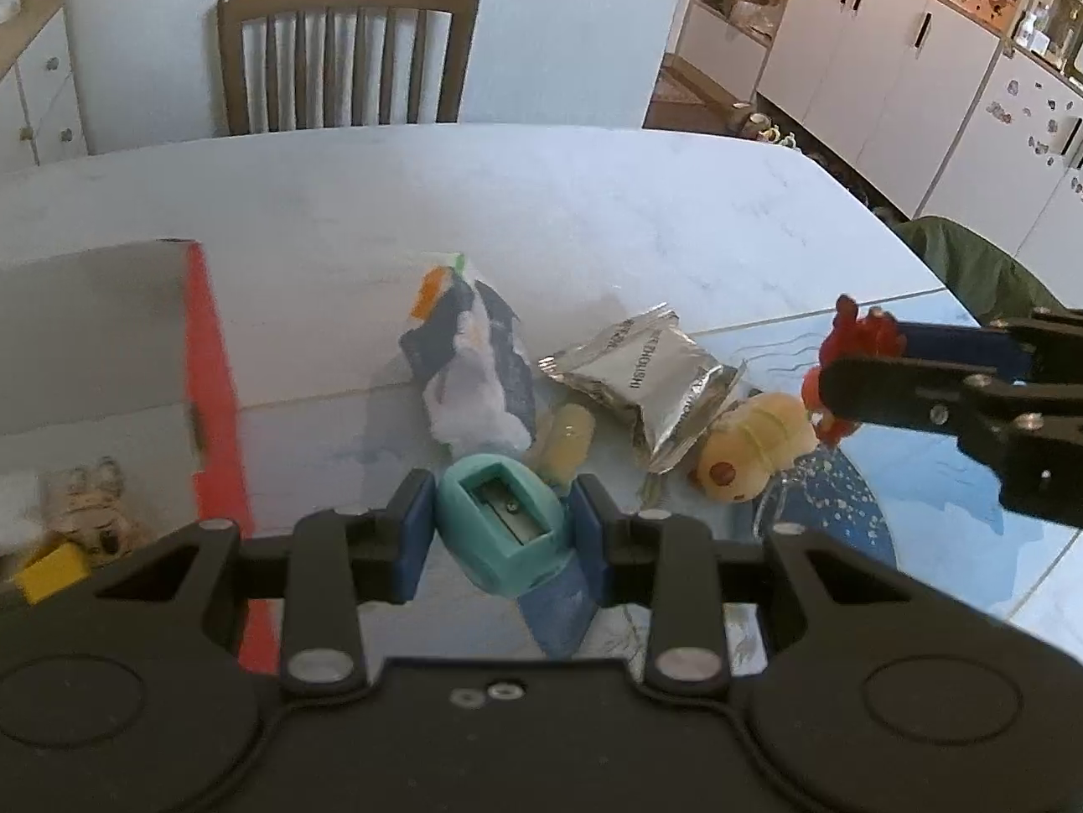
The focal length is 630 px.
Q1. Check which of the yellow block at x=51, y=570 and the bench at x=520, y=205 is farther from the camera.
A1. The bench.

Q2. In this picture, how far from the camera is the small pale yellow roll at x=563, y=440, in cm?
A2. Approximately 31.7cm.

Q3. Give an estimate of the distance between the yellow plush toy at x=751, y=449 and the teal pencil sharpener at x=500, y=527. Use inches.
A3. Approximately 8.3in.

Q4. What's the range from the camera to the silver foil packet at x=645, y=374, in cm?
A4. Approximately 33.6cm.

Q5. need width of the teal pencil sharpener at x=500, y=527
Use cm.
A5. Approximately 2.5cm.

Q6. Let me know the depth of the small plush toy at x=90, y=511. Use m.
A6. Approximately 0.218m.

